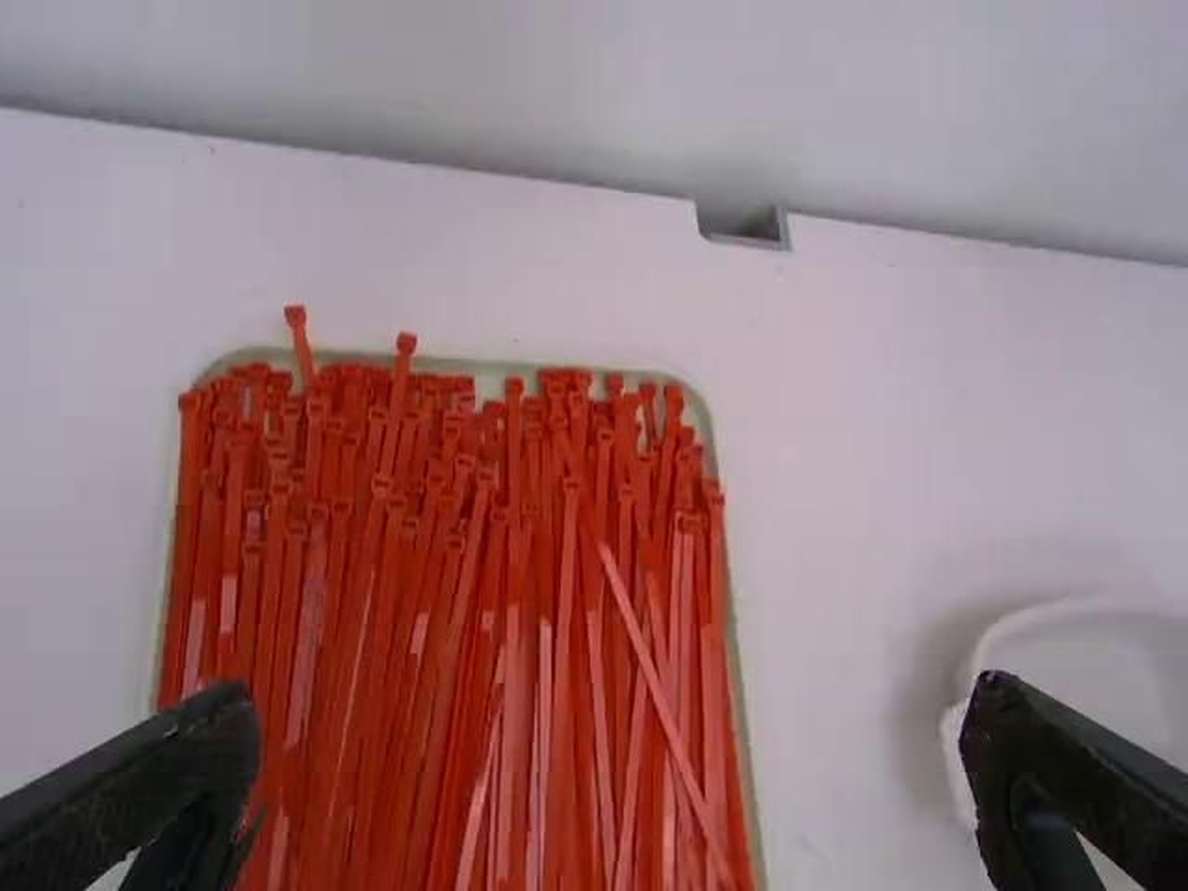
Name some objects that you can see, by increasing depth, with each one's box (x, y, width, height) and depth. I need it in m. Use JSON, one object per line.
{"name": "red zip tie", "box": [158, 390, 44, 321], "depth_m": 0.313}
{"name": "red zip tie", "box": [236, 540, 28, 145], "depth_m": 0.314}
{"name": "red zip tie", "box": [215, 433, 36, 245], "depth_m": 0.324}
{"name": "red zip tie", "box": [336, 421, 26, 78], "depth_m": 0.330}
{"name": "red zip tie", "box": [317, 416, 28, 87], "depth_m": 0.334}
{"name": "red zip tie", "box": [707, 490, 47, 401], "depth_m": 0.335}
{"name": "red zip tie", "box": [304, 397, 25, 104], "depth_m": 0.336}
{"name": "red zip tie", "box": [280, 397, 23, 65], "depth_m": 0.341}
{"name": "red zip tie", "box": [284, 304, 32, 84], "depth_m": 0.345}
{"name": "red zip tie", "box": [596, 542, 141, 347], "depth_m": 0.346}
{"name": "red zip tie", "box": [639, 381, 20, 66], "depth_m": 0.402}

